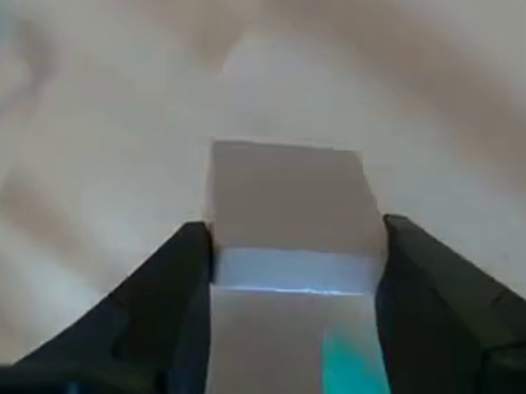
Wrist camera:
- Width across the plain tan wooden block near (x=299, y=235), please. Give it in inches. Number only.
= 1.2
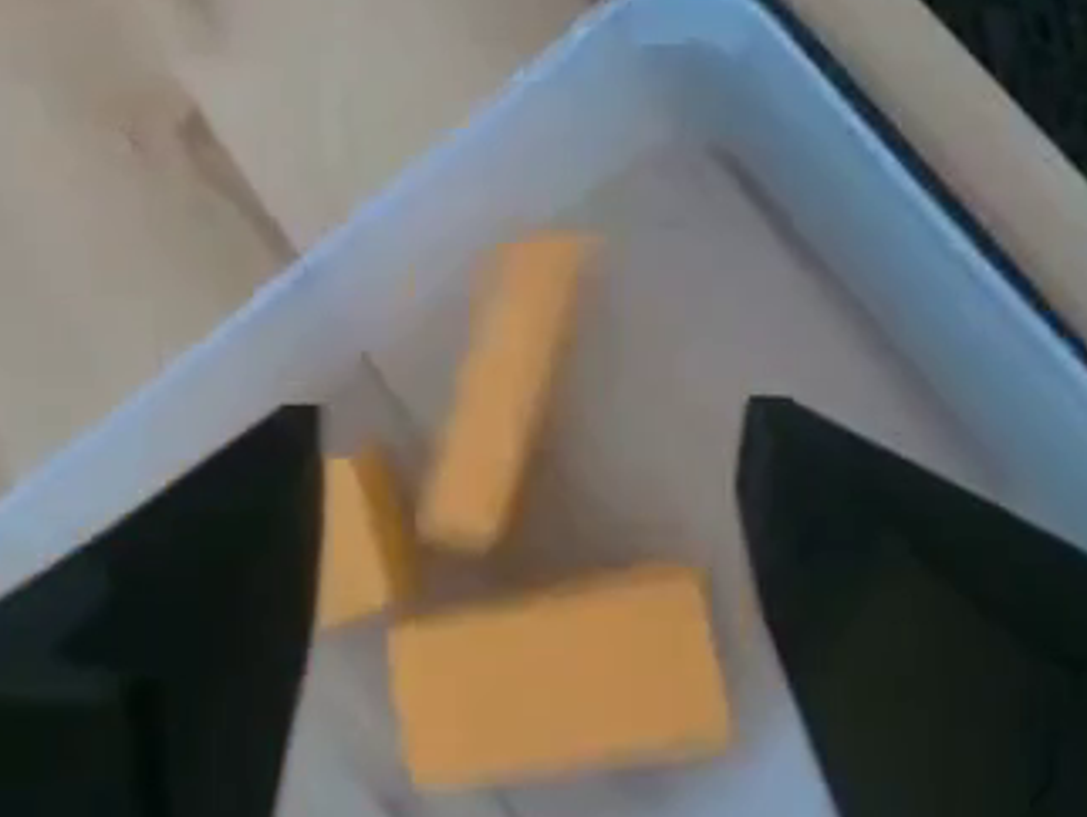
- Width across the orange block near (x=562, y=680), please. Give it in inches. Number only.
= 1.2
